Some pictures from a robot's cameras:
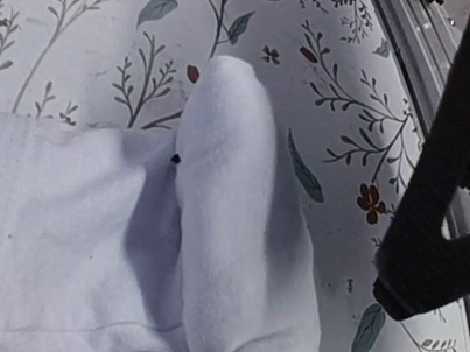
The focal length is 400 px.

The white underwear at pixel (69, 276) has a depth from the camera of 0.086 m.
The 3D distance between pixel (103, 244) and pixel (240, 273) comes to 0.035 m.
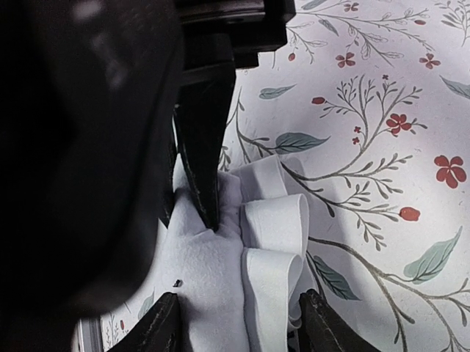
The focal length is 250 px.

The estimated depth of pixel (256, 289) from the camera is 0.090 m.
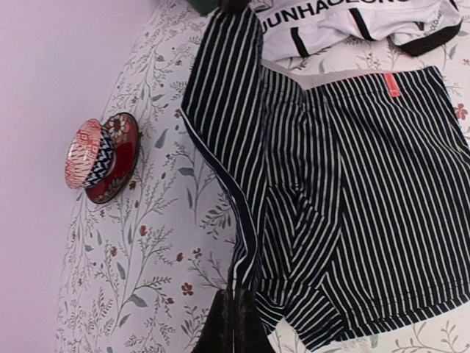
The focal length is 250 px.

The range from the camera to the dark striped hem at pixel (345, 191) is 0.206 m.
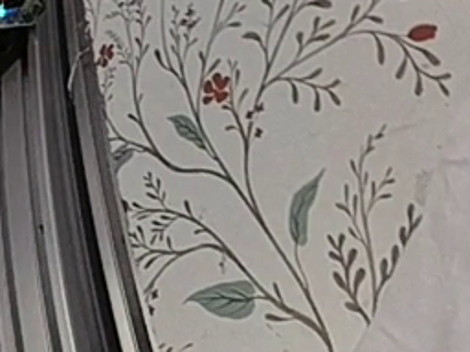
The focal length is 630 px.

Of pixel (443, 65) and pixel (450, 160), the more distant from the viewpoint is pixel (443, 65).
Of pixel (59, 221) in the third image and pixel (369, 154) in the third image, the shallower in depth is pixel (369, 154) in the third image.
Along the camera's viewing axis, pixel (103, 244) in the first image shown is 0.094 m out.
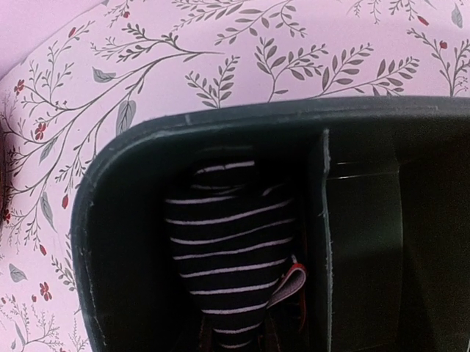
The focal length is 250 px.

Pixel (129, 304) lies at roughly 0.065 m from the camera.
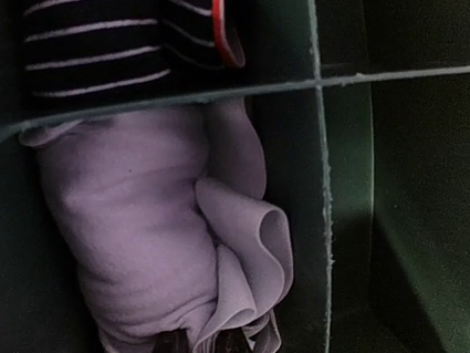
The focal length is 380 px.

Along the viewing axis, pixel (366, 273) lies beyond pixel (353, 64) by 0.029 m.
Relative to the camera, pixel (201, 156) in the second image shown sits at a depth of 0.090 m.
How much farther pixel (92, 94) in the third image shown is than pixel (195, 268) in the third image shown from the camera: 0.178 m.
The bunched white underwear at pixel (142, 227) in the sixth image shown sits 0.076 m from the camera.
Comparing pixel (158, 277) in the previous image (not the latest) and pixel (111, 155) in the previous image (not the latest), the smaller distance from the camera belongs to pixel (111, 155) in the previous image (not the latest).
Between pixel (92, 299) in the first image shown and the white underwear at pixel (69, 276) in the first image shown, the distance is 0.008 m.
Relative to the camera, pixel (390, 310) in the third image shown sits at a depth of 0.159 m.
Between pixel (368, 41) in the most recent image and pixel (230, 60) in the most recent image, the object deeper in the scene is pixel (368, 41) in the most recent image.
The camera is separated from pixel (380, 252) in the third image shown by 0.179 m.
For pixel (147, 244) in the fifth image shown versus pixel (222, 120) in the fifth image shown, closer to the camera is pixel (222, 120) in the fifth image shown.
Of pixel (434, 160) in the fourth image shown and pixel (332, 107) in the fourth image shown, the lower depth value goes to pixel (434, 160) in the fourth image shown.
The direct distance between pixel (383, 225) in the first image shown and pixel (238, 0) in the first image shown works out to 0.126 m.
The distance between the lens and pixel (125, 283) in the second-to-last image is 0.065 m.
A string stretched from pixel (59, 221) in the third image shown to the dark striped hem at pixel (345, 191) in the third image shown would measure 0.494 m.
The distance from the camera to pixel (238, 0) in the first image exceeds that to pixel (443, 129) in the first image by 0.110 m.
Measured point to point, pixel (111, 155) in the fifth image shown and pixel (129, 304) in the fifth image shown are 0.045 m apart.
